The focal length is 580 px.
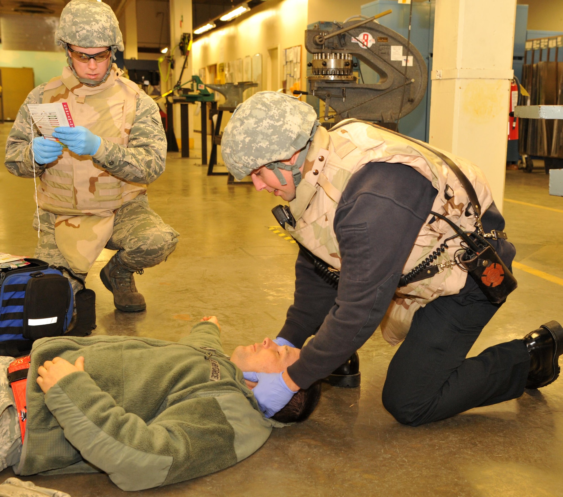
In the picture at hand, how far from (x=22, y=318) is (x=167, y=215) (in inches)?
146

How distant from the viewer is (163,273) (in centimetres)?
388

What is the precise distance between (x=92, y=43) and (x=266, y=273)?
71.2 inches

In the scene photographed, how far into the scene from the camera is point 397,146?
1.67 metres

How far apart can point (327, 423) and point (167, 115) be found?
12303mm

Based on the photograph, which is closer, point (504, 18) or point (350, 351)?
point (350, 351)

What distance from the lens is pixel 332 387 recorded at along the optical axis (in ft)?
7.55

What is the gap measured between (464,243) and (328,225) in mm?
445

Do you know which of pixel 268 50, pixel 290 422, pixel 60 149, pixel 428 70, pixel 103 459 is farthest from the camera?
pixel 268 50

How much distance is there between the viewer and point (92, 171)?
289cm

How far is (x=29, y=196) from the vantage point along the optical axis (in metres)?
6.92

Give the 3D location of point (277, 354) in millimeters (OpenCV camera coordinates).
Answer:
(-13, 371, 2025)

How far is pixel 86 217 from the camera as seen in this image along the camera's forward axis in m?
2.94

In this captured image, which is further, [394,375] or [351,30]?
[351,30]

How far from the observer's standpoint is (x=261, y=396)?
185cm

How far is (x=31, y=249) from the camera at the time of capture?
429 cm

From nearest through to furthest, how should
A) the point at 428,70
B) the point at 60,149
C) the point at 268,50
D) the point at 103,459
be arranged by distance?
1. the point at 103,459
2. the point at 60,149
3. the point at 428,70
4. the point at 268,50

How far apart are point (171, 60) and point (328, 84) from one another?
425 inches

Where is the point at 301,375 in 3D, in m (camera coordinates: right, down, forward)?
(0.06, 0.38, 1.74)

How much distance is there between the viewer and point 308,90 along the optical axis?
5109 mm

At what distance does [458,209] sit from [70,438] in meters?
1.29

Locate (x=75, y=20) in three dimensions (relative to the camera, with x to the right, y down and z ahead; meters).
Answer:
(-0.95, -1.05, 2.68)

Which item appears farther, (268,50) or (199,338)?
(268,50)
